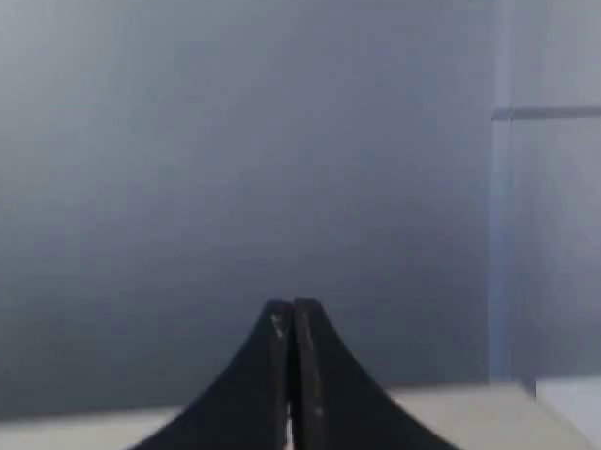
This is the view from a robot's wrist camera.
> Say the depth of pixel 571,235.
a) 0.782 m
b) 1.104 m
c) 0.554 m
a) 0.782 m
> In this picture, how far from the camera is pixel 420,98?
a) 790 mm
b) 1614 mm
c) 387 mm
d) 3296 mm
a) 790 mm
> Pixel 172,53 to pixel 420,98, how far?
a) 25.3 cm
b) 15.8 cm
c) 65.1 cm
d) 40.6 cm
d) 40.6 cm
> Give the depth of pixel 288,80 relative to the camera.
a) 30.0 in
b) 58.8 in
a) 30.0 in
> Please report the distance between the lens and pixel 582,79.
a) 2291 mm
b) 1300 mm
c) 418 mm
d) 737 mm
d) 737 mm
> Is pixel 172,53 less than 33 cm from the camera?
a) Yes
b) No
b) No
